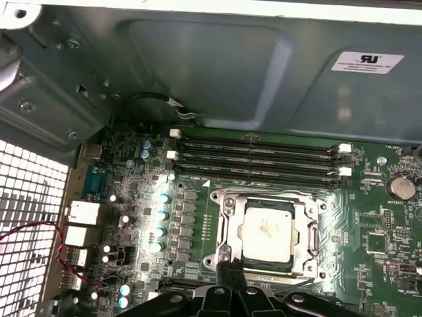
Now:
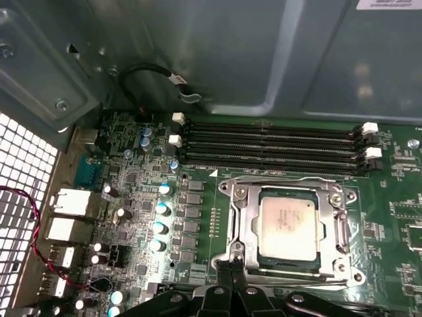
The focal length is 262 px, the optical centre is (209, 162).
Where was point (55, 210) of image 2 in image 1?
[70, 220]
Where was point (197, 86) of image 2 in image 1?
[192, 106]
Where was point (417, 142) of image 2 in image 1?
[385, 159]
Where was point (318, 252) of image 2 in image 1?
[291, 255]
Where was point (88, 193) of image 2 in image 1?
[97, 205]
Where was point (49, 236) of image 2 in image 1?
[66, 242]
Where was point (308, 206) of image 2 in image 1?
[286, 216]
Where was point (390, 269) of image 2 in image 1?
[349, 268]
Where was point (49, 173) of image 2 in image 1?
[62, 189]
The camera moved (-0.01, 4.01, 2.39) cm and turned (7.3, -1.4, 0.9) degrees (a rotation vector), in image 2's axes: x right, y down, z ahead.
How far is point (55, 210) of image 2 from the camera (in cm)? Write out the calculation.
Match in image 1: (70, 220)
Lens distortion: small
Corrected for the turn = (70, 220) rotated by (-7.3, 1.4, -0.9) degrees = (74, 257)
Parallax in y = 257 - 210 = 47 px
Pixels from centre = 257 - 162 = 95 px
Depth = (focal length × move down - pixels from centre × move ahead) / parallax = (262 × 4.01 - 95 × 2.39) / 47 = (1050.62 - 227.05) / 47 = 823.57 / 47 = 17.5 cm
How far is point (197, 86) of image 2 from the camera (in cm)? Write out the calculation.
Match in image 1: (192, 106)
Lens distortion: small
Corrected for the turn = (192, 106) rotated by (-7.3, 1.4, -0.9) degrees = (198, 140)
Parallax in y = 140 - 86 = 54 px
Pixels from centre = 140 - 162 = -22 px
Depth = (focal length × move down - pixels from centre × move ahead) / parallax = (262 × 4.01 - (-22) × 2.39) / 54 = (1050.62 - (-52.58)) / 54 = 1103.2 / 54 = 20.4 cm
